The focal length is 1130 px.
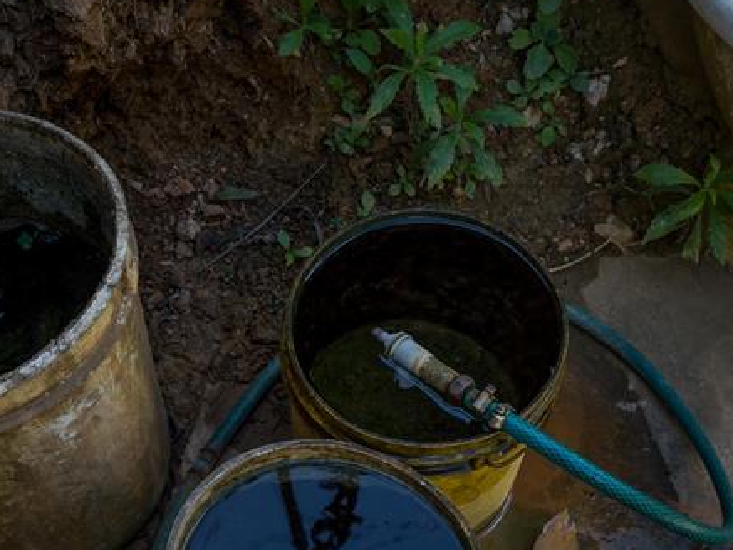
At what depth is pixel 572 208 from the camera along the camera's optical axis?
3.27 m

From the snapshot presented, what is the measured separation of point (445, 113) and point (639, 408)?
96cm

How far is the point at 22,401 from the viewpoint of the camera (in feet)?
6.61

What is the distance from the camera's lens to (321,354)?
8.99 feet

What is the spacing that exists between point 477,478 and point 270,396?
73 centimetres

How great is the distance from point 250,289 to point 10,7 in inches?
34.5

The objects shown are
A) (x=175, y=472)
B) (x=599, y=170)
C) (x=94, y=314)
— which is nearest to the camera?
(x=94, y=314)

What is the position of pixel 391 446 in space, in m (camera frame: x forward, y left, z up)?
(2.15, -0.05, -0.33)

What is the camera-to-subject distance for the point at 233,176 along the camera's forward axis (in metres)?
3.17

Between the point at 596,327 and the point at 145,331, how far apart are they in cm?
121

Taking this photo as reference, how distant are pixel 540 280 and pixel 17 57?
1318 mm

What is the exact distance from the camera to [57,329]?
2486mm

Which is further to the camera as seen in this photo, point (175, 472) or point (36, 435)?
point (175, 472)

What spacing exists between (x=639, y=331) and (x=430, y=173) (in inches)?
28.8

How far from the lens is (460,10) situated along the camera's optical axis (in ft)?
10.6

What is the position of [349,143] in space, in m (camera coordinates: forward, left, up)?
(3.15, 0.04, 0.36)

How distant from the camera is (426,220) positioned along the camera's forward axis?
2519mm

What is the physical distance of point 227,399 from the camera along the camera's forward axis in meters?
2.89

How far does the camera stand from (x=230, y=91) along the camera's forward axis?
311 cm

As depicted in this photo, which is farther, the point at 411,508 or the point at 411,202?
the point at 411,202

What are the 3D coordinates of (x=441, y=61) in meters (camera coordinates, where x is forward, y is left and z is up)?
(3.08, -0.21, 0.57)

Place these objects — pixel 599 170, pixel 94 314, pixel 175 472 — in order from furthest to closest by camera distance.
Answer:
pixel 599 170
pixel 175 472
pixel 94 314
